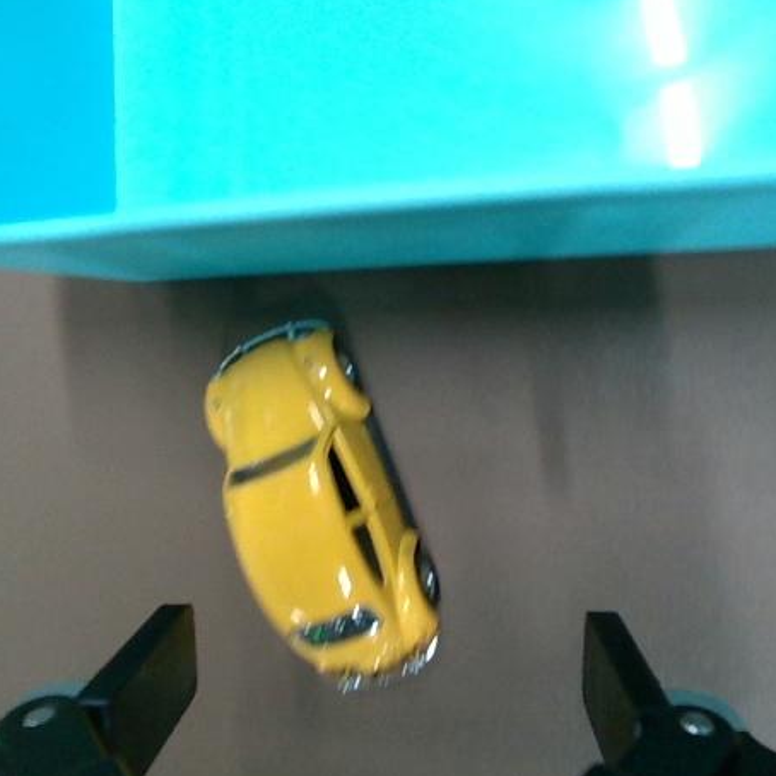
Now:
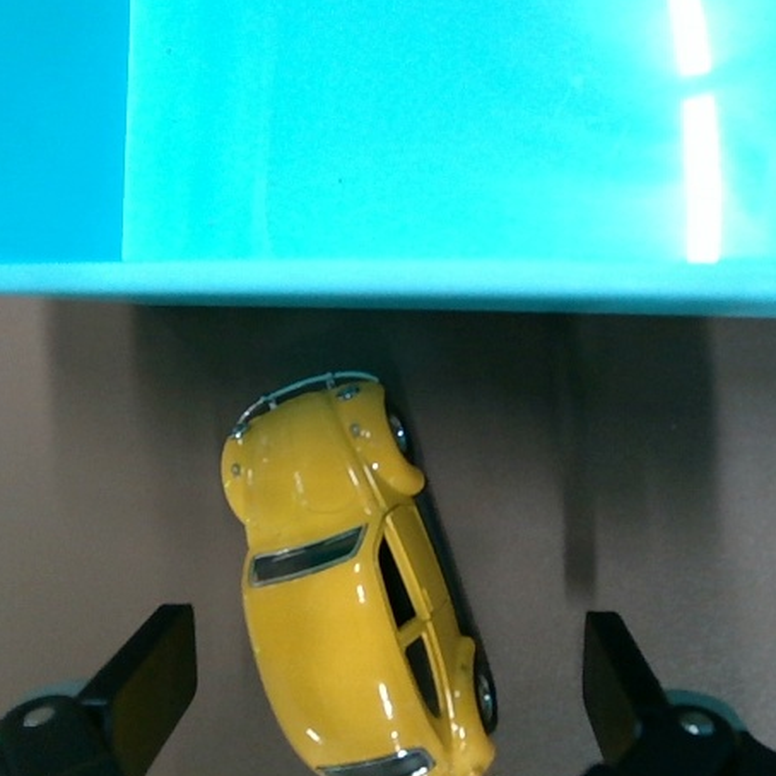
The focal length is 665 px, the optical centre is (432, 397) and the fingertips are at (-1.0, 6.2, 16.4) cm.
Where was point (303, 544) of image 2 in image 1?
[269, 457]
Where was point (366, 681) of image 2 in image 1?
[321, 555]
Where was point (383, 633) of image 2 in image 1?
[334, 518]
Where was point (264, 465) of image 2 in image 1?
[237, 399]
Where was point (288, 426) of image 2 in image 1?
[255, 366]
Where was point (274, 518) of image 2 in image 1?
[246, 440]
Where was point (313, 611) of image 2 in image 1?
[278, 503]
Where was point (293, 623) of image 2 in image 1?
[262, 513]
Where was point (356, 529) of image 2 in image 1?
[309, 440]
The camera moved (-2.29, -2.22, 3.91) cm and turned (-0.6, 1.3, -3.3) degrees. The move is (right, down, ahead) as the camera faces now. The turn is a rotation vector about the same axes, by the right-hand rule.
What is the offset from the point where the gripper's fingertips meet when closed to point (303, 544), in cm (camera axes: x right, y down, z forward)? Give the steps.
Same point in image 1: (269, 457)
Lens distortion: small
Corrected for the turn = (269, 457) rotated by (0.6, -1.3, 3.3) degrees = (250, 440)
Shift in y = 440 - 544 = -104 px
Pixels from centre = 440 - 397 = 43 px
Depth = (focal length * move down - pixels from centre * move ahead) / shift = (665 * (-2.22) - 43 * 3.91) / (-104) = (-1476.3 - 168.13) / (-104) = -1644.43 / (-104) = 15.8 cm
Right of the camera = (x - centre x) * depth / focal length = (303 - 432) * 15.8 / 665 = -3.1 cm
Down from the camera = (y - centre y) * depth / focal length = (544 - 397) * 15.8 / 665 = 3.5 cm
Offset = (right, down, depth) - fingertips = (-3.1, 3.5, 15.8) - (-1.0, 6.2, 16.4) = (-2.1, -2.7, -0.6) cm
Between the fingers? no
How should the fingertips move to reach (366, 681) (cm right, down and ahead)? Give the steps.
Same point in image 1: (321, 555)
Lens distortion: small
Corrected for the turn = (321, 555) rotated by (0.6, -1.3, 3.3) degrees = (297, 541)
Shift in y = 541 - 681 = -140 px
Pixels from centre = 541 - 397 = 144 px
Depth = (focal length * move down - pixels from centre * move ahead) / shift = (665 * (-2.22) - 144 * 3.91) / (-140) = (-1476.3 - 563.04) / (-140) = -2039.34 / (-140) = 14.6 cm
Right of the camera = (x - centre x) * depth / focal length = (366 - 432) * 14.6 / 665 = -1.4 cm
Down from the camera = (y - centre y) * depth / focal length = (681 - 397) * 14.6 / 665 = 6.2 cm
Offset = (right, down, depth) - fingertips = (-1.4, 6.2, 14.6) - (-1.0, 6.2, 16.4) = (-0.4, 0.0, -1.8) cm
Between the fingers? yes
